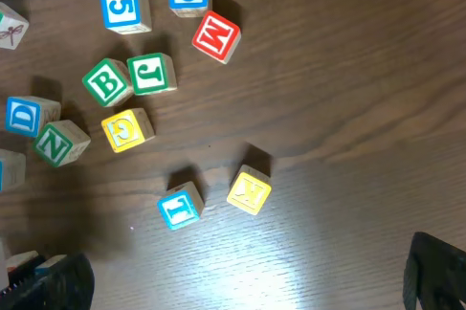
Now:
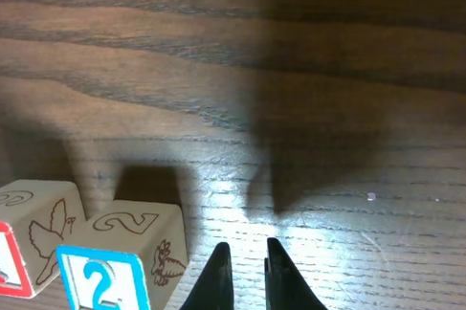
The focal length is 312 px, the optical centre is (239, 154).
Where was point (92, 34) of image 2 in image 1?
[35, 199]
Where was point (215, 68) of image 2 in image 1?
[75, 201]
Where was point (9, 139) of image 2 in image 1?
[8, 240]
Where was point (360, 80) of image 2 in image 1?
[115, 196]
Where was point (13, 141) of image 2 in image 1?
[10, 240]
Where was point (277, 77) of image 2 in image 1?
[93, 200]
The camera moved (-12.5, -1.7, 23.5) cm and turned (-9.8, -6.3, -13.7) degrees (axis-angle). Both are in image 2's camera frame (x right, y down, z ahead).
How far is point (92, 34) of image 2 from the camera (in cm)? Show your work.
Match in image 1: (35, 199)
Lens distortion: small
With the camera's turn undone = (35, 199) rotated by (9.8, 6.3, 13.7) degrees = (82, 102)
Shift in y = 102 − 34 = 68 px
Pixels from centre = 102 − 154 = -52 px
Depth = (focal length × move down − pixels from centre × move ahead) / shift = (312 × (-1.7) − (-52) × 23.5) / 68 = (-530.4 − (-1222)) / 68 = 691.6 / 68 = 10.2 cm
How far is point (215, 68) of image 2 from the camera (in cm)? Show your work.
Match in image 1: (75, 201)
Lens distortion: small
With the camera's turn undone = (75, 201) rotated by (9.8, 6.3, 13.7) degrees = (117, 113)
Shift in x = 117 − 215 = -98 px
Pixels from centre = 117 − 239 = -122 px
Depth = (focal length × move right − pixels from centre × move ahead) / shift = (312 × (-12.5) − (-122) × 23.5) / (-98) = (-3900 − (-2867)) / (-98) = -1033 / (-98) = 10.5 cm
